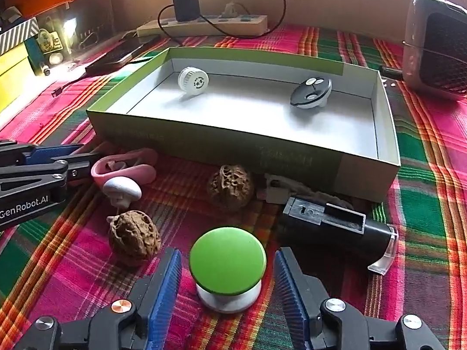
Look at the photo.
Knock the black cylinder near 336,224 into the green-capped white knob: which way does the green-capped white knob go on camera, right or left?
(A) right
(B) left
Answer: B
Which direction, right or left, would the black cylinder near 336,224 need to go to end up on the other side of the green-capped white knob as seen by the camera?
(A) right
(B) left
Answer: B
